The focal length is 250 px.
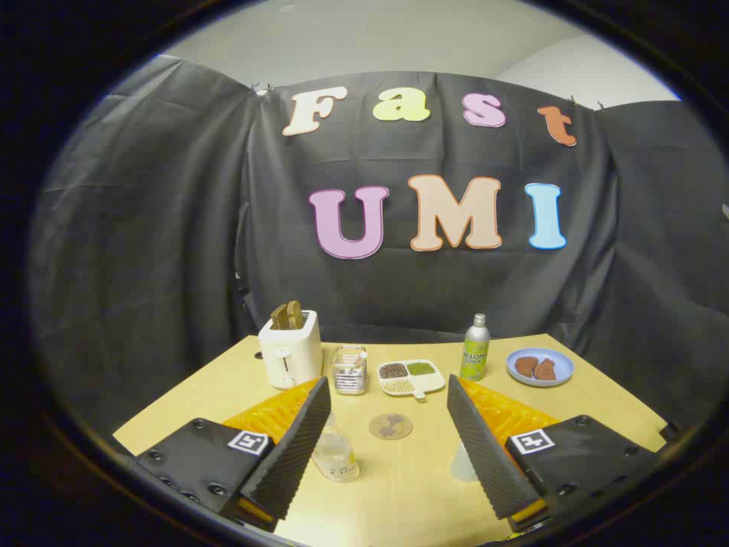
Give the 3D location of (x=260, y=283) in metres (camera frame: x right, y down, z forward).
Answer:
(-0.437, 0.044, 0.973)

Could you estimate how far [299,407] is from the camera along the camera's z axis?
100 mm

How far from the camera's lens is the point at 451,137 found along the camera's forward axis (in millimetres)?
838

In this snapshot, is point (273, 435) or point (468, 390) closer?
point (273, 435)

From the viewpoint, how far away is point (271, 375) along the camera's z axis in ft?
1.695

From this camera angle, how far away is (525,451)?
1.81 inches

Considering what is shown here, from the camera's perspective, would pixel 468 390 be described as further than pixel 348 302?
No

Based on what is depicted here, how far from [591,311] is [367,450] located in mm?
1085

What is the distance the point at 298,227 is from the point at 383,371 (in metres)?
0.692

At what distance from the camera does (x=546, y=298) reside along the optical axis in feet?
2.626

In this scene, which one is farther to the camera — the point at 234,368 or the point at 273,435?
the point at 234,368

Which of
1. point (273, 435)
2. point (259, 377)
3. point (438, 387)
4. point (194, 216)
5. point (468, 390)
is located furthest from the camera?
point (194, 216)

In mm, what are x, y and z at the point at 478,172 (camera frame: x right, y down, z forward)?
(435, -466, 834)

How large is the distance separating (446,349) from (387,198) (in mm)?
645

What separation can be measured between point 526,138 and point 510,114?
0.557ft

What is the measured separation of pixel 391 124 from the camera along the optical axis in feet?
2.818

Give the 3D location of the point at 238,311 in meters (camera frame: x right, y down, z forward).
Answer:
(-0.532, 0.171, 0.940)

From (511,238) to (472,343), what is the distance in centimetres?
57.7

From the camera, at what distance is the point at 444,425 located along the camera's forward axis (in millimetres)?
380

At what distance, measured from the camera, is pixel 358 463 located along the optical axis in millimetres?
290

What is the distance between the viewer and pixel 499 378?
519 mm

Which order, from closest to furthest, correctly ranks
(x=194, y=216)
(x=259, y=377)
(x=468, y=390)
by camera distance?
(x=468, y=390) < (x=259, y=377) < (x=194, y=216)

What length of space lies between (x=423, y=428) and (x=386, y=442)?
8.3 cm
